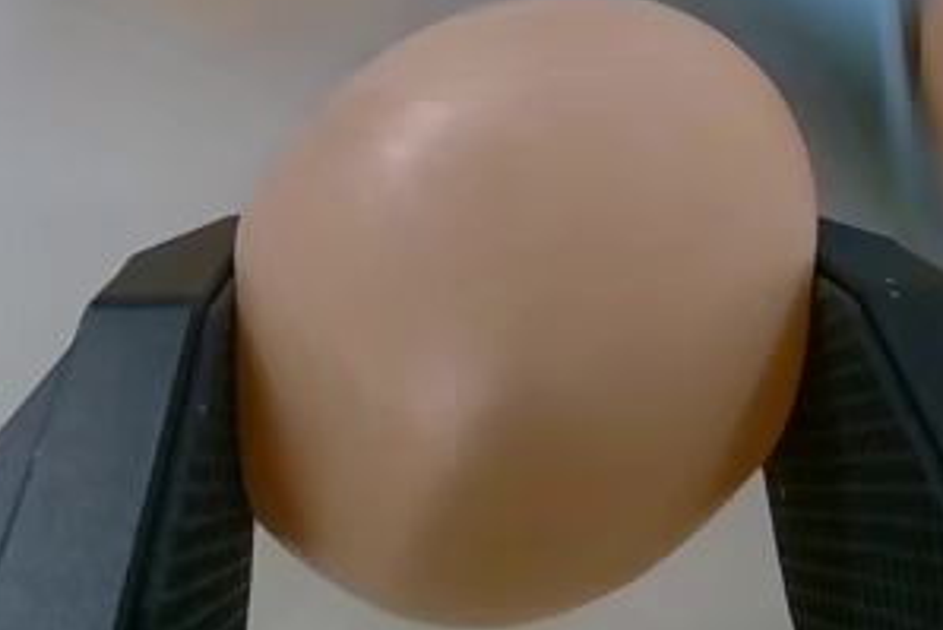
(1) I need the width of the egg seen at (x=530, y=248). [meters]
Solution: 0.036 m.
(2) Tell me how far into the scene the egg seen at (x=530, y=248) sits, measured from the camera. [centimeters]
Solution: 7.3 cm.
